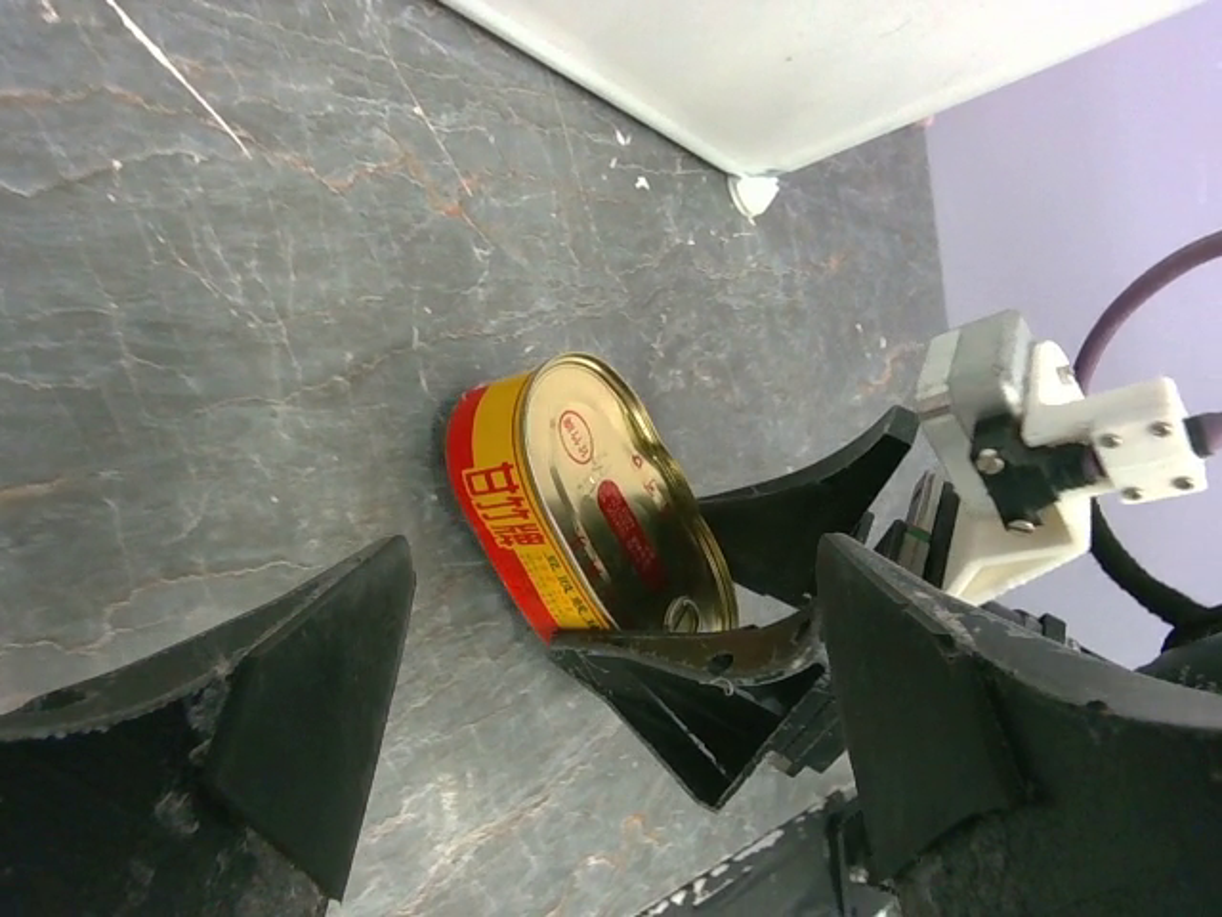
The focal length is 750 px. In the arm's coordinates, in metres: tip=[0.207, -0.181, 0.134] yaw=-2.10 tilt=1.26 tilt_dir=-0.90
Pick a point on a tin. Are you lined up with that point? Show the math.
Tin: at (569, 488)
Spot straight below the gripper: (303, 579)
Gap right in the picture: about 0.064 m
Gap up in the picture: about 0.031 m
Picture right, in the arm's axes = (cos(yaw), sin(yaw)) = (cos(-2.10), sin(-2.10)) = (-0.505, -0.863)
Picture up, in the arm's axes = (-sin(yaw), cos(yaw)) = (0.863, -0.505)
Move = gap right * picture right + gap up * picture up = 0.064 * (-0.505, -0.863) + 0.031 * (0.863, -0.505) = (-0.006, -0.071) m
Target = tip + move = (0.207, -0.181) + (-0.006, -0.071) = (0.201, -0.252) m
Length of the move = sqrt((-0.006)^2 + (-0.071)^2) = 0.071 m
Lined up (within 0.02 m)? 0.071 >= 0.02, so no
